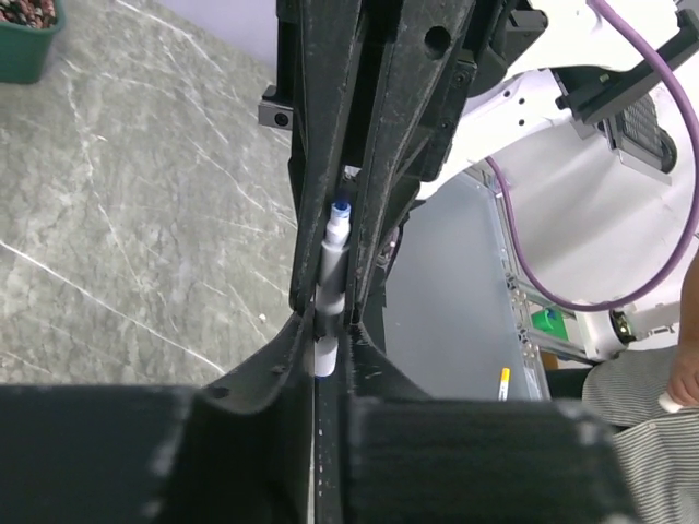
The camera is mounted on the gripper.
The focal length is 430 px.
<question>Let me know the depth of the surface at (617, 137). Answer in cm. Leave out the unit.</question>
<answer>63.8</answer>
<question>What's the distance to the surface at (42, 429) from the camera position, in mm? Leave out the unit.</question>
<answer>32</answer>
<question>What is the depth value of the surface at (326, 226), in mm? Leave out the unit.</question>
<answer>118</answer>
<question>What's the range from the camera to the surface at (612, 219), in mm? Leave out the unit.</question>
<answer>1435</answer>
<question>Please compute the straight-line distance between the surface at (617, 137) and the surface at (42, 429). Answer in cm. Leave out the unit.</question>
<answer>77.0</answer>
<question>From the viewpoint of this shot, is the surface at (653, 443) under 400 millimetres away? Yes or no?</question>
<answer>No</answer>
